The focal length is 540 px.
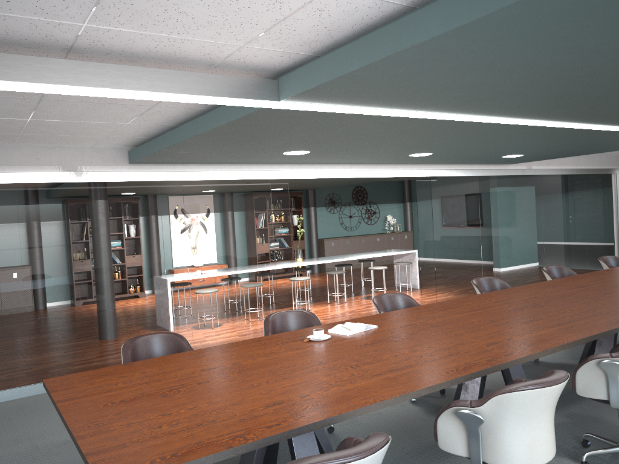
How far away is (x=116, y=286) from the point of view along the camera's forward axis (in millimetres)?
5147

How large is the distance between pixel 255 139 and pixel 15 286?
2568 mm

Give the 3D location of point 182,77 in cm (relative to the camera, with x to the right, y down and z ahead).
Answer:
(-57, -70, 241)

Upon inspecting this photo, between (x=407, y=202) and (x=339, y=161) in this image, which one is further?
(x=407, y=202)

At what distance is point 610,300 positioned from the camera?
388 centimetres

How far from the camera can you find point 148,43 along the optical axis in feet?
7.14

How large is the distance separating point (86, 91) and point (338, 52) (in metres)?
1.06

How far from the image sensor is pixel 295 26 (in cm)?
208

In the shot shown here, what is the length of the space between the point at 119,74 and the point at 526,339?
2444 mm

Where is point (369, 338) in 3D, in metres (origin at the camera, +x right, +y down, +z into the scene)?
(0.35, 0.63, 3.16)

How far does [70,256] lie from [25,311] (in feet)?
1.97

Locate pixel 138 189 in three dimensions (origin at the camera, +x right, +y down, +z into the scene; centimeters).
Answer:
(-168, -42, 526)

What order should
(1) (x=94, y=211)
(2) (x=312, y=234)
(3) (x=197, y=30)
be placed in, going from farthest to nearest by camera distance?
(2) (x=312, y=234) → (1) (x=94, y=211) → (3) (x=197, y=30)

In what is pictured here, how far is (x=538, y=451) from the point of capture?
214cm

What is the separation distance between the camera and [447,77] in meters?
2.38

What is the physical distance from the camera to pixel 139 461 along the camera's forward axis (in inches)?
67.1

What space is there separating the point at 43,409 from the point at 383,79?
3833 mm

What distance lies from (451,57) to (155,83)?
49.2 inches

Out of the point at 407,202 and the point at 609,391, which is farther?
the point at 407,202

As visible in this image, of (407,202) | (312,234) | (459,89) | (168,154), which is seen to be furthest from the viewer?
(407,202)

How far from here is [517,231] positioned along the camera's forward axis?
27.8ft

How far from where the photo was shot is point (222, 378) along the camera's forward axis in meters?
2.54

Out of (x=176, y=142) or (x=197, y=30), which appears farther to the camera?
(x=176, y=142)
